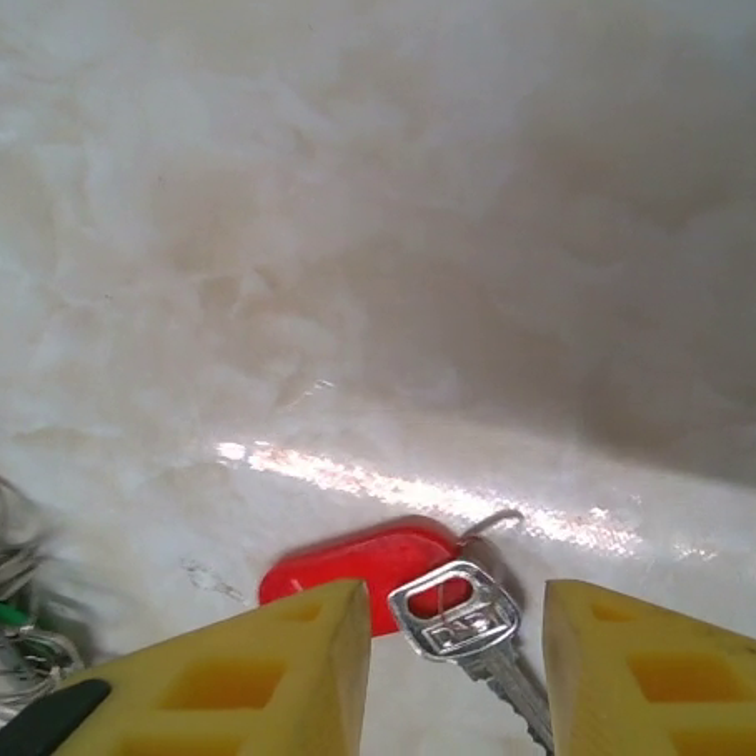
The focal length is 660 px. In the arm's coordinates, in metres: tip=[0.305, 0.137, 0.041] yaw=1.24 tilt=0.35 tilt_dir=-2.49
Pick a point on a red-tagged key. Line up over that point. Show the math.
Red-tagged key: pixel (388, 555)
Spot straight below the gripper: (506, 506)
Error right in the image: about -0.024 m
Error up in the image: about -0.013 m
Image right, in the arm's axes = (cos(yaw), sin(yaw)) = (cos(1.24), sin(1.24)) = (0.325, 0.946)
Image up, in the arm's axes = (-sin(yaw), cos(yaw)) = (-0.946, 0.325)
Move = error right * image right + error up * image up = -0.024 * (0.325, 0.946) + (-0.013) * (-0.946, 0.325) = (0.004, -0.027) m
Goal = tip + move = (0.305, 0.137) + (0.004, -0.027) = (0.309, 0.110) m
Distance to move = sqrt(0.004^2 + (-0.027)^2) = 0.027 m
Lined up already (within 0.02 m)? 0.027 >= 0.02, so no
